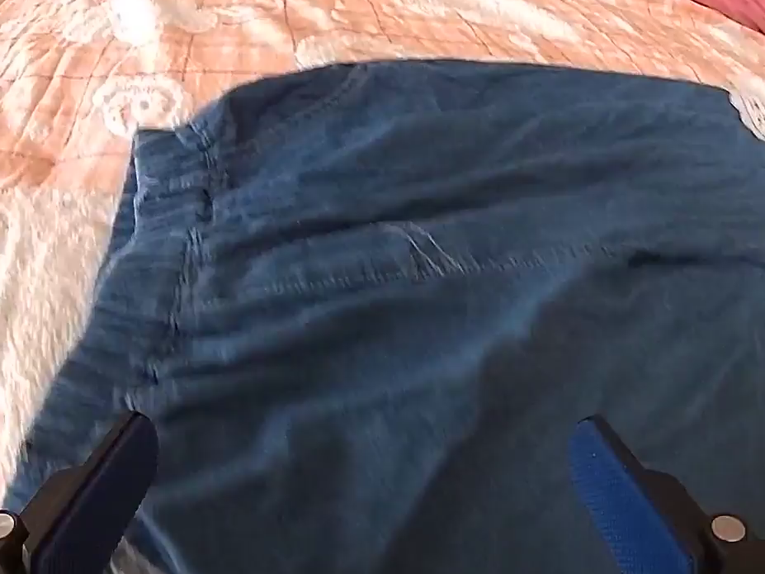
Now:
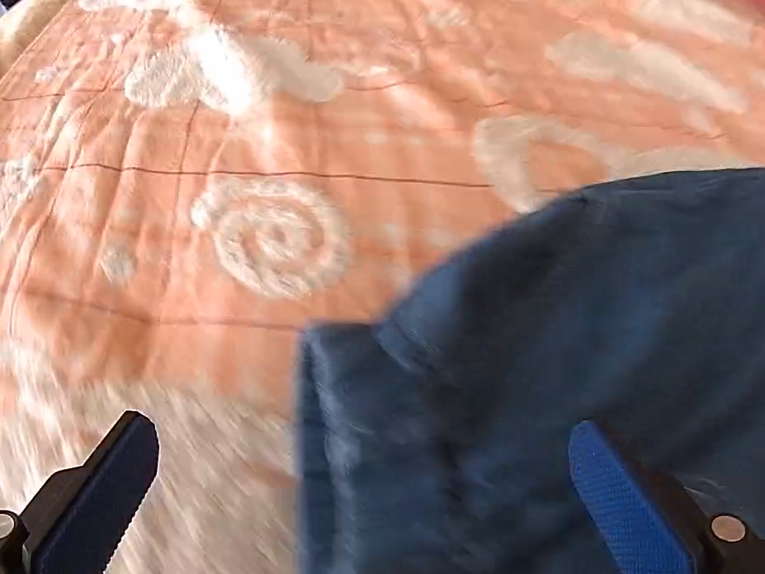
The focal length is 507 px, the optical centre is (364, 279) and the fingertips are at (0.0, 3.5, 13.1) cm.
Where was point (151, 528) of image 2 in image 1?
[19, 255]
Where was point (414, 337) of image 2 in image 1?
[196, 129]
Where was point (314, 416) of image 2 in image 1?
[132, 186]
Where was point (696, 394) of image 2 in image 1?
[419, 178]
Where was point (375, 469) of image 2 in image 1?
[154, 201]
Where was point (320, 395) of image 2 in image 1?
[136, 171]
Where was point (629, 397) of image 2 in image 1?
[350, 172]
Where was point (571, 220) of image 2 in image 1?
[335, 76]
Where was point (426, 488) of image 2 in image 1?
[186, 211]
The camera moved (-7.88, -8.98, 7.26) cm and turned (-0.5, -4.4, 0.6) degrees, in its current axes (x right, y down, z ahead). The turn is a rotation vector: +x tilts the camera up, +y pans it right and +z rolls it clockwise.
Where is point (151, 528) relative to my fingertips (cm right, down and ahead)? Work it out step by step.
In image 1: (19, 255)
Lens distortion: too large to triangulate
Estimated depth ≈ 13.7 cm
Right of the camera ≈ -6.8 cm
Down from the camera ≈ 7.9 cm
From the fingertips = (right, down, depth) - fingertips = (-6.8, 7.9, 13.7) - (0.0, 3.5, 13.1) = (-6.8, 4.4, 0.6) cm
Between the fingers? no
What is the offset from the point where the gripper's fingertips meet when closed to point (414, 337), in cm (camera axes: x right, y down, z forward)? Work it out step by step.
In image 1: (196, 129)
Lens distortion: large, but it mostly cancels out here
Without the rotation = (196, 129) rotated by (0.5, 4.4, -0.6) degrees = (236, 129)
Parallax in y = 129 - 337 = -208 px
Pixels from centre = 129 - 279 = -150 px
Depth = (focal length × move down - pixels from centre × move ahead) / parallax = (507 × (-8.98) - (-150) × 7.26) / (-208) = (-4552.86 - (-1089)) / (-208) = -3463.86 / (-208) = 16.7 cm
Right of the camera = (x - centre x) × depth / focal length = (414 - 364) × 16.7 / 507 = 1.6 cm
Down from the camera = (y - centre y) × depth / focal length = (337 - 279) × 16.7 / 507 = 1.9 cm
From the fingertips = (right, down, depth) - fingertips = (1.6, 1.9, 16.7) - (0.0, 3.5, 13.1) = (1.6, -1.6, 3.6) cm
Between the fingers? no
